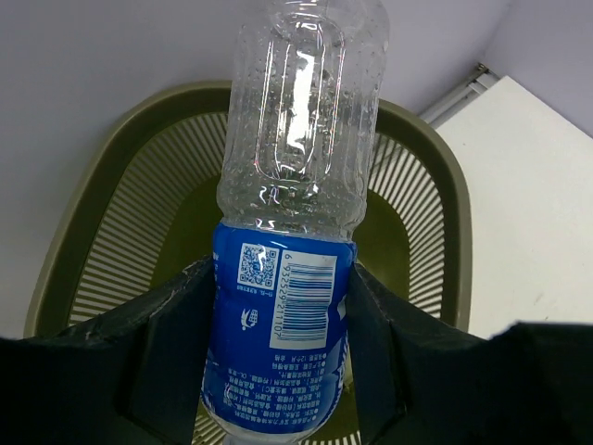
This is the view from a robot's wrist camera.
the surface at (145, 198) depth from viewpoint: 31 cm
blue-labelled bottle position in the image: (296, 185)
